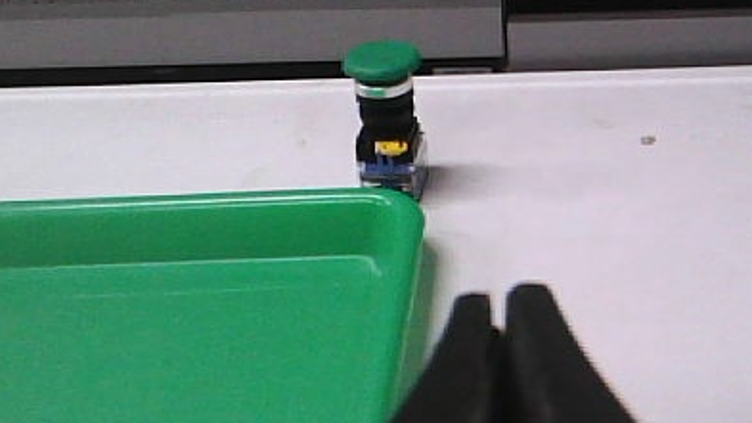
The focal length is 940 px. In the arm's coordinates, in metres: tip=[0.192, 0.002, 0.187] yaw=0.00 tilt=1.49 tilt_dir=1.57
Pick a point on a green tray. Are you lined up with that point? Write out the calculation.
Green tray: at (138, 383)
Going straight down, the gripper lands: below the picture
Gap right in the picture ≈ -0.157 m
Gap up in the picture ≈ 0.200 m
Picture right, in the arm's axes = (cos(yaw), sin(yaw)) = (cos(0.00), sin(0.00)) = (1.000, 0.000)
Picture up, in the arm's axes = (-sin(yaw), cos(yaw)) = (0.000, 1.000)
Move = gap right × picture right + gap up × picture up = -0.157 × (1.000, 0.000) + 0.200 × (0.000, 1.000) = (-0.157, 0.200) m
Goal = tip + move = (0.192, 0.002) + (-0.157, 0.200) = (0.035, 0.202) m
Distance to move = √((-0.157)² + 0.200²) = 0.254 m
Lined up (within 0.02 m)? 0.254 ≥ 0.02, so no
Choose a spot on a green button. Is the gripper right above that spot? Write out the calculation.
Green button: at (383, 60)
Going straight down, the gripper lands: below the picture
Gap right in the picture ≈ -0.065 m
Gap up in the picture ≈ 0.329 m
Picture right, in the arm's axes = (cos(yaw), sin(yaw)) = (cos(0.00), sin(0.00)) = (1.000, 0.000)
Picture up, in the arm's axes = (-sin(yaw), cos(yaw)) = (0.000, 1.000)
Move = gap right × picture right + gap up × picture up = -0.065 × (1.000, 0.000) + 0.329 × (0.000, 1.000) = (-0.065, 0.329) m
Goal = tip + move = (0.192, 0.002) + (-0.065, 0.329) = (0.127, 0.331) m
Distance to move = √((-0.065)² + 0.329²) = 0.335 m
Lined up (within 0.02 m)? 0.335 ≥ 0.02, so no
